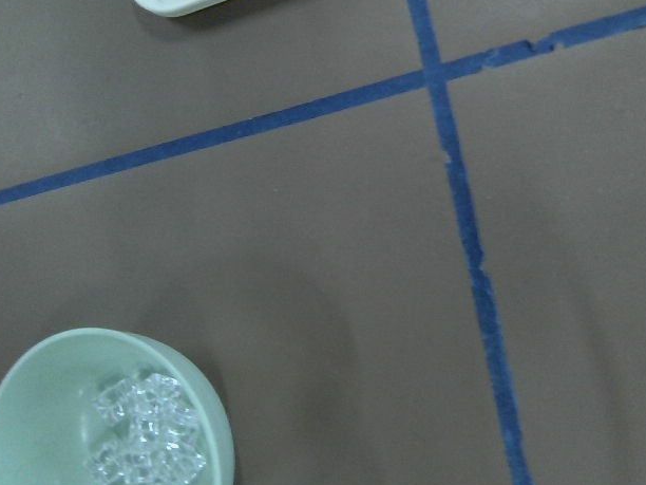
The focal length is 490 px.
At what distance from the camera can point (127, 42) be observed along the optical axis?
1.023 feet

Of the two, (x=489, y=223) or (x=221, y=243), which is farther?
(x=221, y=243)

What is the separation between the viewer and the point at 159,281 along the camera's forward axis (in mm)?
295

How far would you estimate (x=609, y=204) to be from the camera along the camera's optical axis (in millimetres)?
233

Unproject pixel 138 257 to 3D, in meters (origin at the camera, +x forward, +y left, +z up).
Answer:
(0.300, 0.113, -0.009)

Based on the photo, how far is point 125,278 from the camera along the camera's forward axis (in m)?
0.302

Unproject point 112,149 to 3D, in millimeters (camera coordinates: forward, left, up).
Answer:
(310, 133, 59)

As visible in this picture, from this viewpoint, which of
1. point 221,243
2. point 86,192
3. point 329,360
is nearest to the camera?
point 329,360

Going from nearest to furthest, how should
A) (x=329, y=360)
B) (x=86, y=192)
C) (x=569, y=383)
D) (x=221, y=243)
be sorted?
(x=569, y=383), (x=329, y=360), (x=221, y=243), (x=86, y=192)

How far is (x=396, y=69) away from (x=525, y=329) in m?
0.151

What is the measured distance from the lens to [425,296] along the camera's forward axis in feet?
0.831

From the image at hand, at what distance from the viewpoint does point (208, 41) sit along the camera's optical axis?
29.6 cm

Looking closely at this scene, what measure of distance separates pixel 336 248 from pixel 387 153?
0.192 feet

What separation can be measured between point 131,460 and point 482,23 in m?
0.308

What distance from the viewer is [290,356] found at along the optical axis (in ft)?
0.888

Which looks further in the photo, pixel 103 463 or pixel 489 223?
pixel 103 463

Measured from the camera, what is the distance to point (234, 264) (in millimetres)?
283

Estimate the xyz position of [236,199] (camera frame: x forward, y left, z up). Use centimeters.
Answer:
(28.5, 5.0, 2.5)

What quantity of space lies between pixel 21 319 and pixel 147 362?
0.110m

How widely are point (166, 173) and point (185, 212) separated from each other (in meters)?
0.028

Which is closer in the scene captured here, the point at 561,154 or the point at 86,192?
the point at 561,154

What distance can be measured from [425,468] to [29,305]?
0.266 m

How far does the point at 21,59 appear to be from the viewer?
334mm
